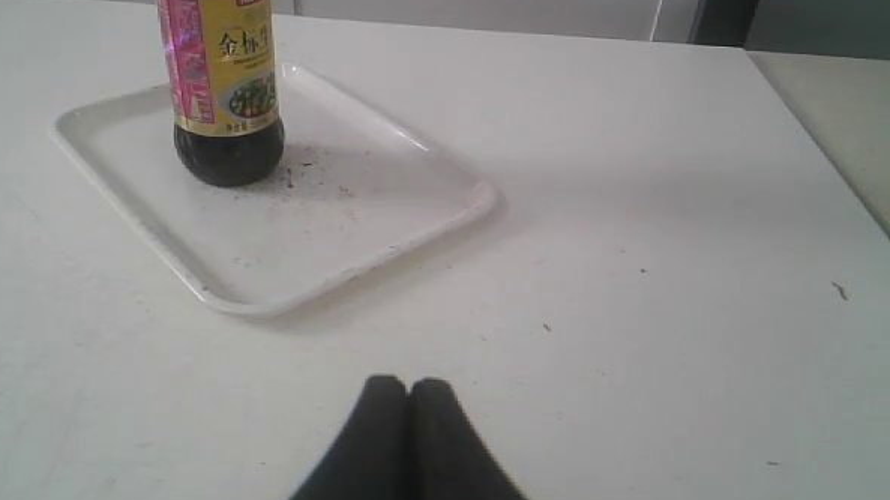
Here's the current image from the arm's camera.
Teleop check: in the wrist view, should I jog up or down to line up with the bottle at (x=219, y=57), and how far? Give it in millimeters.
Up: 23 millimeters
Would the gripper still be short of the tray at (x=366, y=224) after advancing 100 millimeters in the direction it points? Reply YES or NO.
YES
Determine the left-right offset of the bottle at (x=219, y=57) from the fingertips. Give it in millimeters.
Left: 97 millimeters
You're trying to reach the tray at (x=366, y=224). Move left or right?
Left
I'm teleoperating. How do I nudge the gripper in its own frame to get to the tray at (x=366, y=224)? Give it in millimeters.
Left: 20 millimeters, down: 71 millimeters, forward: 304 millimeters
